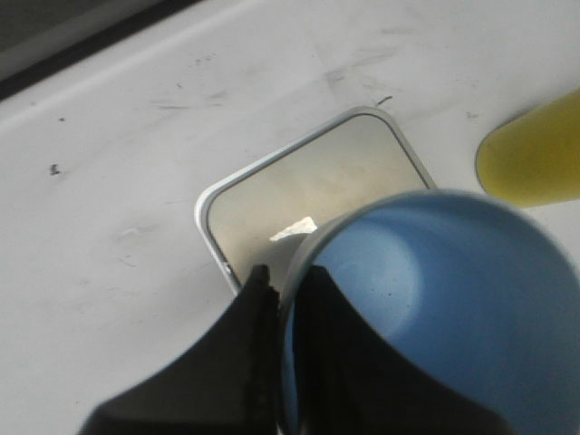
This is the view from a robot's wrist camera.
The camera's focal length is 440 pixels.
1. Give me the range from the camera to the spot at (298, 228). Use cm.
27.0 centimetres
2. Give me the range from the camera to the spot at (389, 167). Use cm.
28.1 centimetres
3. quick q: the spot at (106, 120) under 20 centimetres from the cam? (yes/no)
no
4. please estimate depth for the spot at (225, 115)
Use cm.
32.0 centimetres
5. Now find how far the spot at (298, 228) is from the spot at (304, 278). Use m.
0.152 metres
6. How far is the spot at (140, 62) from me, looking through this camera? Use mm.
322 millimetres
